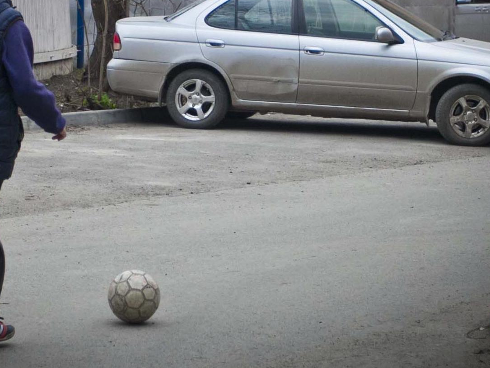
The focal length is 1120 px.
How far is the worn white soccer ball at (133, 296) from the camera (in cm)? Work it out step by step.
Edge pixels: (133, 269), (133, 324)
Real span ≈ 26.3 cm
Apparent span = 324 - 269 = 55 px
Depth = focal length * real span / apparent span = 1120 * 26.3 / 55 = 535.6 cm
